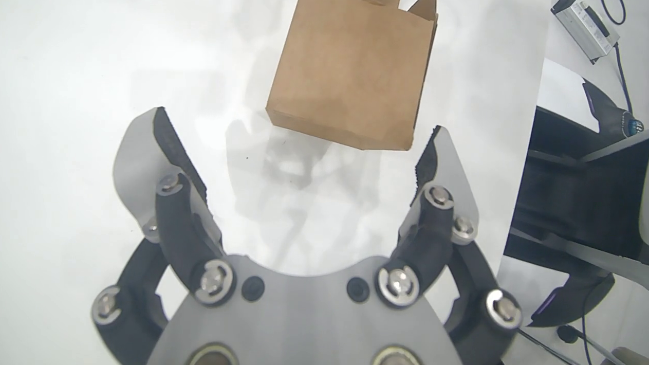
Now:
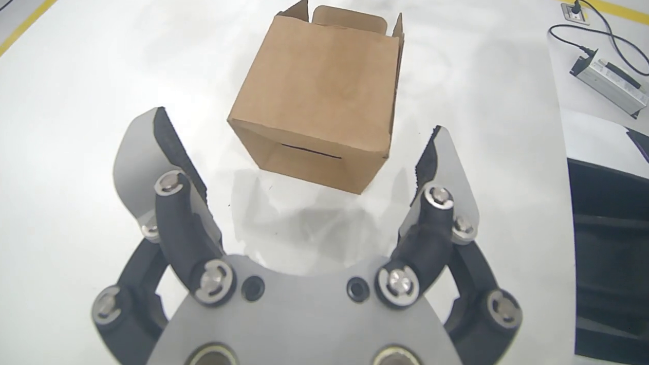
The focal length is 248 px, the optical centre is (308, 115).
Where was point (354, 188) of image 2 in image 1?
[361, 146]
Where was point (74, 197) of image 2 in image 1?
[87, 150]
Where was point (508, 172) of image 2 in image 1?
[484, 133]
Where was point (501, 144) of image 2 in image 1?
[485, 108]
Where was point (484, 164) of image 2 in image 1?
[467, 126]
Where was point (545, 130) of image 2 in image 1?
[524, 98]
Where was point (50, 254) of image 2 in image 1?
[77, 205]
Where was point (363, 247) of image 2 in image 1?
[362, 191]
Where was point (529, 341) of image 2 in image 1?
hidden
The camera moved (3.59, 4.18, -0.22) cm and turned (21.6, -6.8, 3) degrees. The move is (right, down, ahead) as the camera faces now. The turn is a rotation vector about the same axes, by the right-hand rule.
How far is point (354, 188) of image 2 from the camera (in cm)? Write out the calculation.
Same point in image 1: (361, 146)
Lens distortion: small
Corrected for the turn = (361, 146) rotated by (-21.6, 6.8, -3) degrees = (407, 250)
Shift in y = 250 - 188 = 62 px
Pixels from centre = 250 - 115 = 135 px
Depth = (focal length * move down - pixels from centre * move ahead) / shift = (248 * 4.18 - 135 * (-0.22)) / 62 = (1036.64 - (-29.7)) / 62 = 1066.34 / 62 = 17.2 cm
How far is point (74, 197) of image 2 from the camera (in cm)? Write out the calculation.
Same point in image 1: (87, 150)
Lens distortion: too large to triangulate
Depth ~ 18.4 cm
